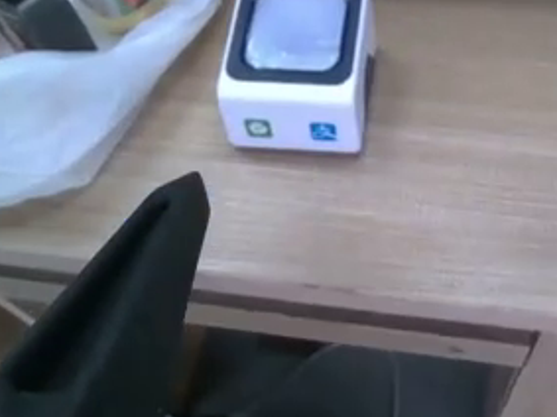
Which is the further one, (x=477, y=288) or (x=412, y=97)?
(x=412, y=97)

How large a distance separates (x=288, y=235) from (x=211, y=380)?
739mm

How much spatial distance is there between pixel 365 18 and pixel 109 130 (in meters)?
0.196

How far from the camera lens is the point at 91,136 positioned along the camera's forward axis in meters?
0.471

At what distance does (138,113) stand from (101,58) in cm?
5.4

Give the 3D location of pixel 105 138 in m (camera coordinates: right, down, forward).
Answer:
(-0.119, -0.050, 0.487)

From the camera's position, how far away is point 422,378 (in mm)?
1036

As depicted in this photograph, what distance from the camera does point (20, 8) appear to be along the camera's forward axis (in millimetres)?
447

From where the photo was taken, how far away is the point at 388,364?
1.068 m

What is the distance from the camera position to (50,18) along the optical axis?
45.9 cm

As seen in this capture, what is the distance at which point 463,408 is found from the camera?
3.276 feet

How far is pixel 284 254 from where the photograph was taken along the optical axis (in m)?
0.423

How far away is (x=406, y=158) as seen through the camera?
446 mm

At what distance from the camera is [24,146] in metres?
0.446

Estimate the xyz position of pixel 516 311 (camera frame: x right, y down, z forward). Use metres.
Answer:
(0.149, 0.065, 0.382)

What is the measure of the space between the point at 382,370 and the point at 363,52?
731 millimetres

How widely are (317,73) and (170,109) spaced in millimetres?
131

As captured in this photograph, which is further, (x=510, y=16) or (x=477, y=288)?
(x=510, y=16)

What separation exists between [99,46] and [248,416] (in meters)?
0.707

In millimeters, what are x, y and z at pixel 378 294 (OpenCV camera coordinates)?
(64, 54, 401)
